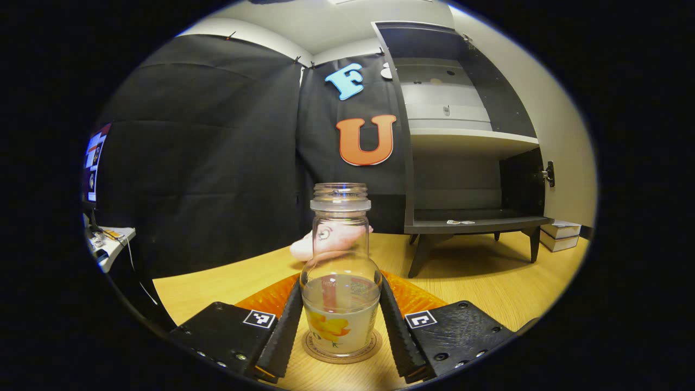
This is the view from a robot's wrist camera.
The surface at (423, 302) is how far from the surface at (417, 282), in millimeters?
~279 millimeters.
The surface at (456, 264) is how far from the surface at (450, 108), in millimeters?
~602 millimeters.
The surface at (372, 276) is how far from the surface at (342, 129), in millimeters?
~899 millimeters.
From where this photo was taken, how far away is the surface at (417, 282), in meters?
~0.308 meters.
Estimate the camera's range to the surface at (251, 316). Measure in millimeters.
~61 millimeters.
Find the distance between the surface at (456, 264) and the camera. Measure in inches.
~14.0 inches.
